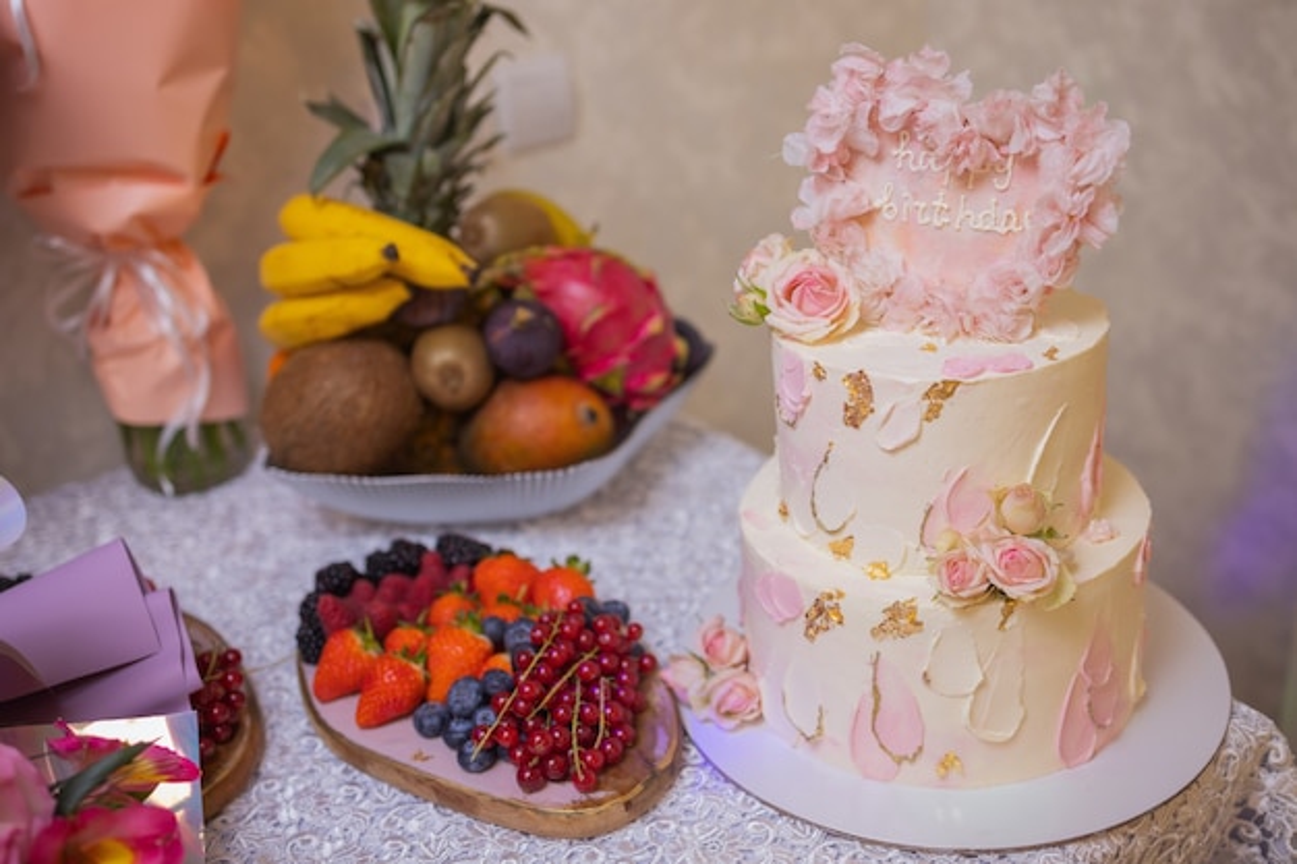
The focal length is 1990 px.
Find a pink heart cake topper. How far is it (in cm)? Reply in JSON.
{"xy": [935, 202], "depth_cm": 107.1}
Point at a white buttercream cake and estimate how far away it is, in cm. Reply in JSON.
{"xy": [937, 444], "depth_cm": 104.3}
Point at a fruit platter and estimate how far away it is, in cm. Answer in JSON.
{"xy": [487, 686], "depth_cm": 112.3}
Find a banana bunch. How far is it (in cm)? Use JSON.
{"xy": [349, 270], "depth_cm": 130.5}
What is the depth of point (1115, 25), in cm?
175.0
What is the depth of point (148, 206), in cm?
132.9
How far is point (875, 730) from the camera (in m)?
1.086
